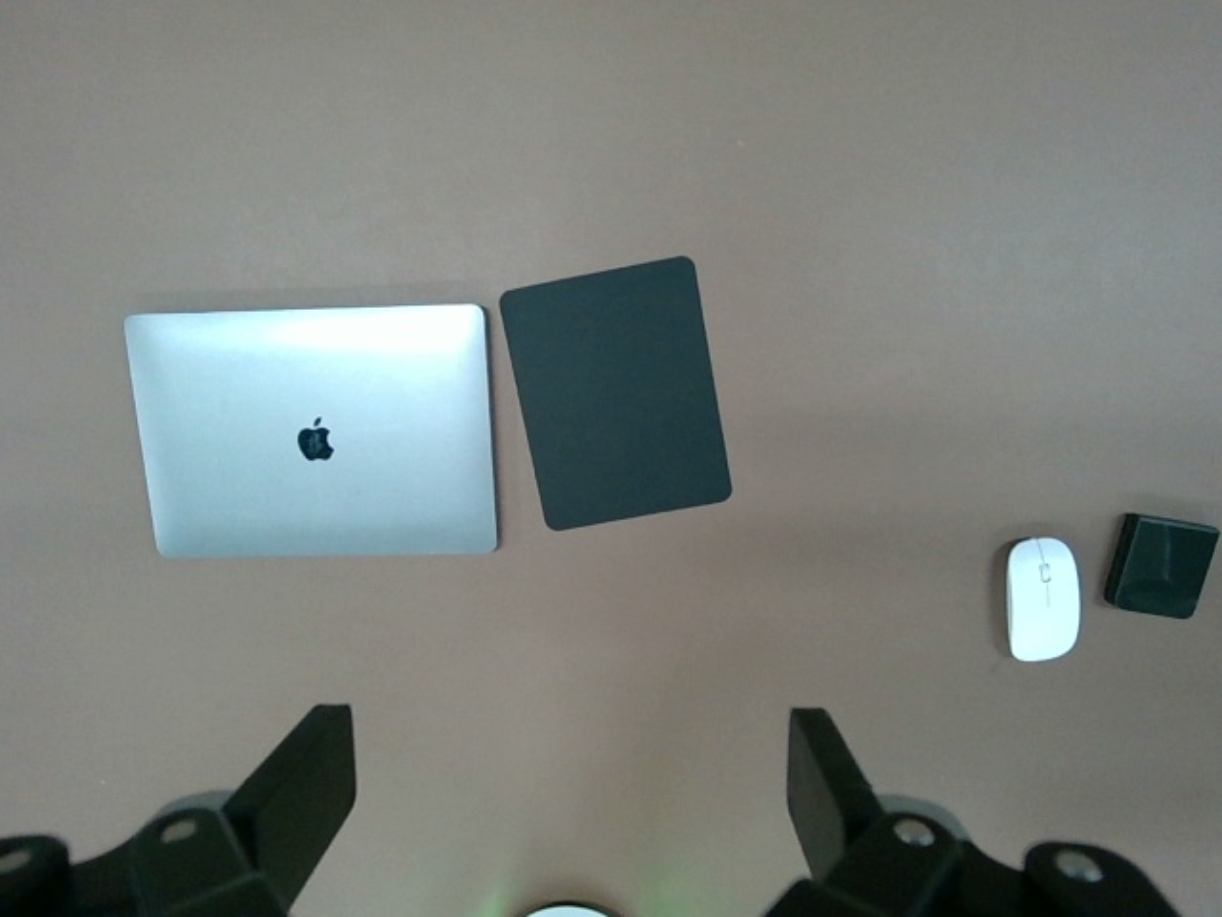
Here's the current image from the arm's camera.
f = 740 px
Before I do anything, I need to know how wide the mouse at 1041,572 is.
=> 6 centimeters.
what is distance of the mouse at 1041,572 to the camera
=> 63 centimeters.
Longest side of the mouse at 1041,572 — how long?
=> 11 centimeters.
